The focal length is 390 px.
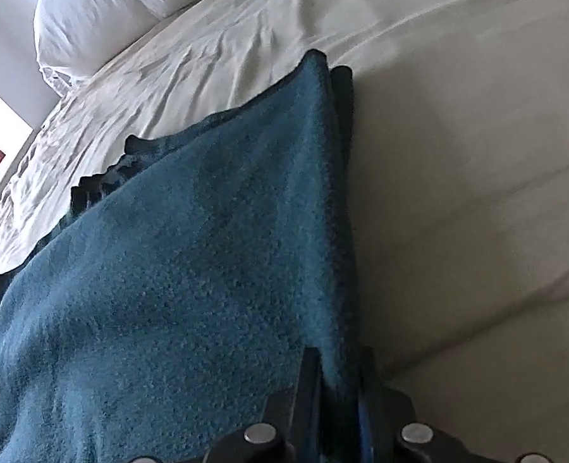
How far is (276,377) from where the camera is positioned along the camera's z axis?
13.1 centimetres

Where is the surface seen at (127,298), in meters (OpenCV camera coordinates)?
(-0.086, 0.035, 0.197)

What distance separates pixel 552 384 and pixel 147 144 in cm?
35.6

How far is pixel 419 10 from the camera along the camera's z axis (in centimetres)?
26.9

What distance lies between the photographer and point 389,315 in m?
0.136

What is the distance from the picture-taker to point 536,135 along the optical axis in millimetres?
142

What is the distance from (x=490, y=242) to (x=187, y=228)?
0.145 m

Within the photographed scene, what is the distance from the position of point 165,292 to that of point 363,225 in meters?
0.100

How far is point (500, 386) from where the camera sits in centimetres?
10.0

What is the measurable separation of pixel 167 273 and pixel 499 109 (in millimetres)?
183

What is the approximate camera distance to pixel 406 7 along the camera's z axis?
28.3cm

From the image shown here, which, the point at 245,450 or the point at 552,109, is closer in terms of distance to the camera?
the point at 245,450

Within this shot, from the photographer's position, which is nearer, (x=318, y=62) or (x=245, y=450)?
(x=245, y=450)

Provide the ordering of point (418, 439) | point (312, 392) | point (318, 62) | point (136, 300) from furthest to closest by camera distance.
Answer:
point (318, 62)
point (136, 300)
point (312, 392)
point (418, 439)

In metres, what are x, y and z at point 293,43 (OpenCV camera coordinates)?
(0.004, -0.183, 0.349)

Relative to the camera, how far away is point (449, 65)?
203 millimetres

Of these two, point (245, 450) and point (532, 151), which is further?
point (532, 151)

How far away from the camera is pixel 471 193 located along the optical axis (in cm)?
14.5

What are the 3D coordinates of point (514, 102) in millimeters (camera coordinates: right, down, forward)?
(111, -67, 160)

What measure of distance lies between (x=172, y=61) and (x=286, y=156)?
50.4 cm

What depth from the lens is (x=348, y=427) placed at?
9.3 cm

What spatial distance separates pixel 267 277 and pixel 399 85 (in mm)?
144

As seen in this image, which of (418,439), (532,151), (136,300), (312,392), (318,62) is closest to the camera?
(418,439)
